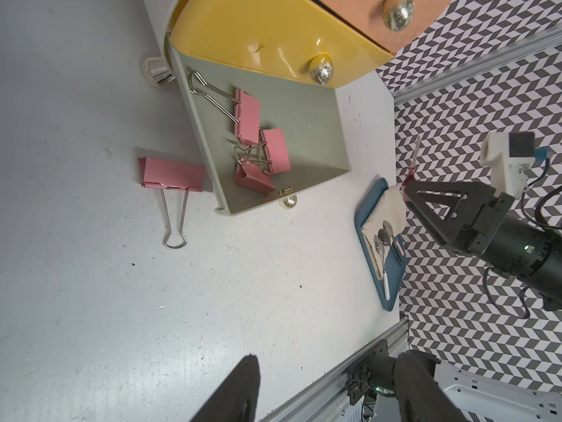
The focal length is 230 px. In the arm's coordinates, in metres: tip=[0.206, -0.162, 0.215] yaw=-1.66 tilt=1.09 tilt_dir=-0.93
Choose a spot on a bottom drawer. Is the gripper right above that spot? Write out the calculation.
Bottom drawer: pixel (300, 107)
Going straight down, the gripper lands at: (315, 359)
Gap right in the picture: about 0.145 m (as if seen from straight overhead; perspective puts the point's pixel left of the landing spot)
Gap up in the picture: about 0.237 m
Picture right, in the arm's axes = (cos(yaw), sin(yaw)) = (cos(-1.66), sin(-1.66)) = (-0.089, -0.996)
Picture up, in the arm's axes = (-sin(yaw), cos(yaw)) = (0.996, -0.089)
Move = gap right * picture right + gap up * picture up = 0.145 * (-0.089, -0.996) + 0.237 * (0.996, -0.089) = (0.223, -0.166) m
New position = tip + move = (0.206, -0.162) + (0.223, -0.166) = (0.429, -0.328) m
Distance to move = sqrt(0.223^2 + (-0.166)^2) = 0.278 m
Lined up (within 0.02 m)? 0.278 >= 0.02, so no
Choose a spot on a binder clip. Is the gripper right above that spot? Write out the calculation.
Binder clip: pixel (164, 173)
Going straight down, the gripper lands at: (315, 359)
Gap right in the picture: about 0.009 m (as if seen from straight overhead; perspective puts the point's pixel left of the landing spot)
Gap up in the picture: about 0.117 m
Picture right, in the arm's axes = (cos(yaw), sin(yaw)) = (cos(-1.66), sin(-1.66)) = (-0.089, -0.996)
Picture up, in the arm's axes = (-sin(yaw), cos(yaw)) = (0.996, -0.089)
Move = gap right * picture right + gap up * picture up = 0.009 * (-0.089, -0.996) + 0.117 * (0.996, -0.089) = (0.116, -0.019) m
New position = tip + move = (0.206, -0.162) + (0.116, -0.019) = (0.322, -0.181) m
Distance to move = sqrt(0.116^2 + (-0.019)^2) = 0.118 m
Lined up (within 0.02 m)? 0.118 >= 0.02, so no
